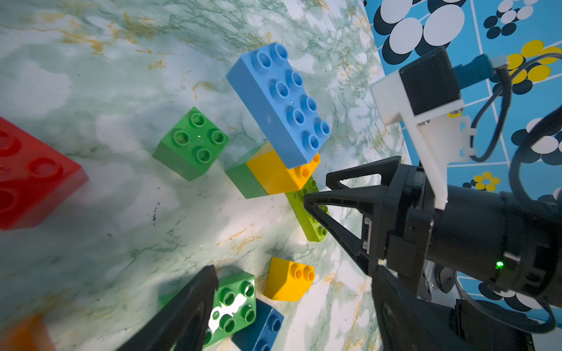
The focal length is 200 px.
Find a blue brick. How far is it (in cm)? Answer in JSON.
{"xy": [279, 99], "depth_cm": 10.3}
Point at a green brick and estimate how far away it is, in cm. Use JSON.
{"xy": [243, 183], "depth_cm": 17.0}
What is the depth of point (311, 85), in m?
0.289
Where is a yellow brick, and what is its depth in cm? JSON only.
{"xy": [273, 177], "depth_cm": 14.1}
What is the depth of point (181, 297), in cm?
7.0
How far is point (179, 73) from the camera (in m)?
0.168
